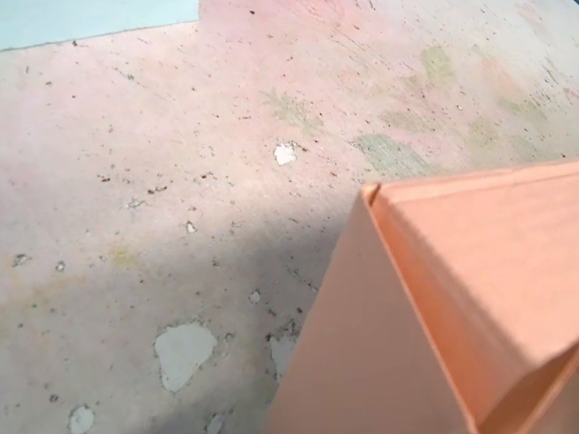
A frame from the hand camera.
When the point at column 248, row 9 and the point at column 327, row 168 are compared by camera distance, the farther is the point at column 248, row 9.
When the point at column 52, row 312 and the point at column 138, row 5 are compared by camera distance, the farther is the point at column 138, row 5.
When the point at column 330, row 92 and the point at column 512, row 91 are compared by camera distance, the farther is the point at column 512, row 91.
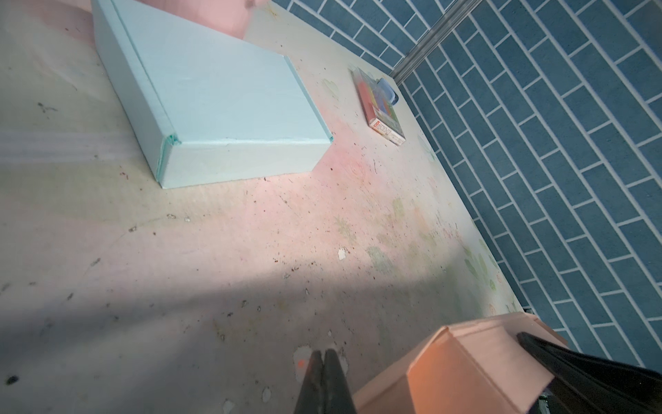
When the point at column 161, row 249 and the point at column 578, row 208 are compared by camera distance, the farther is the point at column 578, row 208.
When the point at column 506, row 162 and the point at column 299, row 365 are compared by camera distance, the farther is the point at column 506, row 162.
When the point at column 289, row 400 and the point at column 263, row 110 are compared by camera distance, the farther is the point at column 263, row 110.
